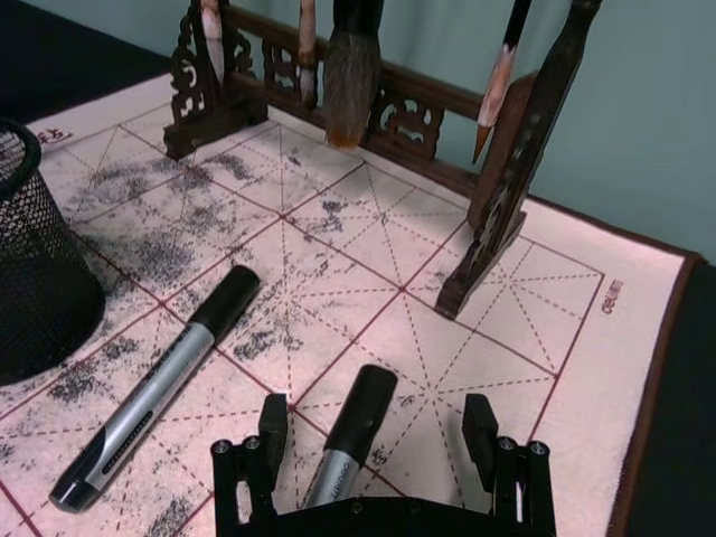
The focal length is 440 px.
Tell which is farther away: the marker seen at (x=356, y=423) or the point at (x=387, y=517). marker seen at (x=356, y=423)
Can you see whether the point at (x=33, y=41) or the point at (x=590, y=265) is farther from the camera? point at (x=33, y=41)
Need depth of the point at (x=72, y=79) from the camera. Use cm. 43.4
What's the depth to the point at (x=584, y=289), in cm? 28.1
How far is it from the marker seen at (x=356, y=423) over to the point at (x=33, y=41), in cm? 56.9
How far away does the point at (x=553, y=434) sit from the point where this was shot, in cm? 21.1
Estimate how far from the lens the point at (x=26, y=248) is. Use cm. 18.6
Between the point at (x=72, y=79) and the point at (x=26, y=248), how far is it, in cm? 33.8
